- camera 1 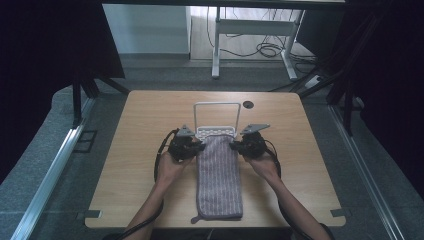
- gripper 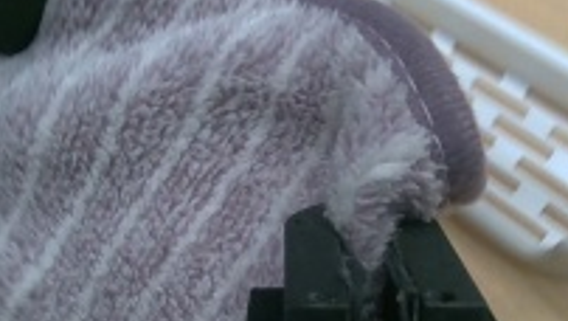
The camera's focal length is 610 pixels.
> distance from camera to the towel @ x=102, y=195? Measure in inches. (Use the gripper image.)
It's 4.9 in away.
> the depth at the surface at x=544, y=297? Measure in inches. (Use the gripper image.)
It's about 6.5 in away.
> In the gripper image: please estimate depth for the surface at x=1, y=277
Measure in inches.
The surface at x=1, y=277 sits about 5.6 in away.
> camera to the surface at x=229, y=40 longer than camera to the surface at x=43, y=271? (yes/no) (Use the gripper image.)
no
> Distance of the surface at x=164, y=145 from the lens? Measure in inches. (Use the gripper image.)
About 4.6 in from the camera.
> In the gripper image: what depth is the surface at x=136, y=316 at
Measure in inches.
The depth is 4.7 in.
